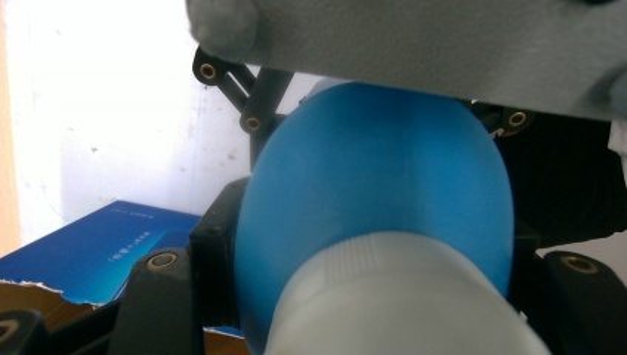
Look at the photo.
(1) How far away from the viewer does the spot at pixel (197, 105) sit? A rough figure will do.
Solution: 13 in
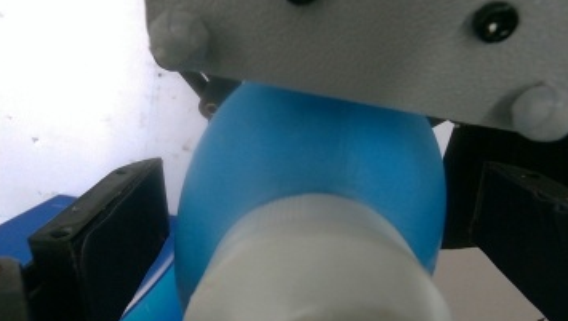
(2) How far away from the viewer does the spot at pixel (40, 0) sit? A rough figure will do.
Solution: 12 in
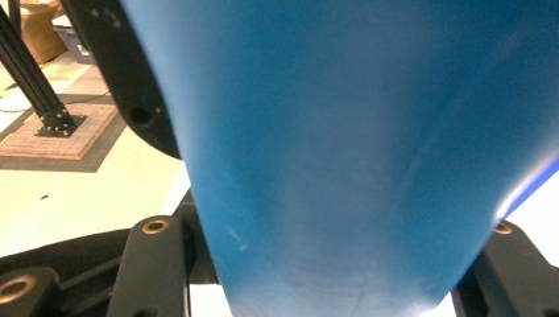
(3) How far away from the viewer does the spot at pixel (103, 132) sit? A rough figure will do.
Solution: 52 in
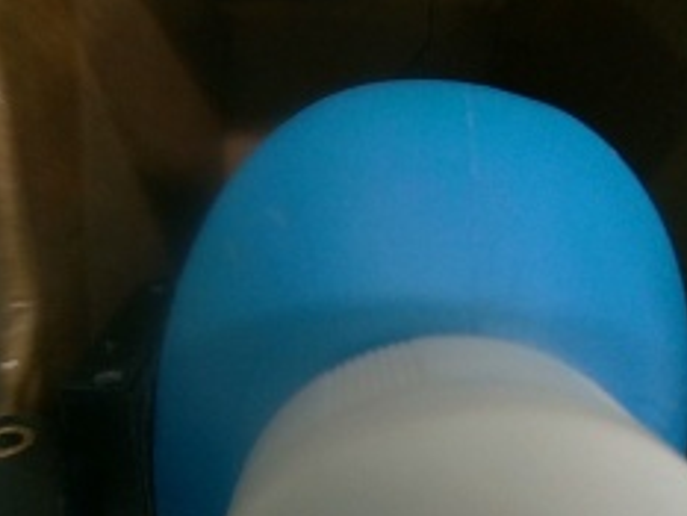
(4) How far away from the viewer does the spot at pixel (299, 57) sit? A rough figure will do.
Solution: 8 in
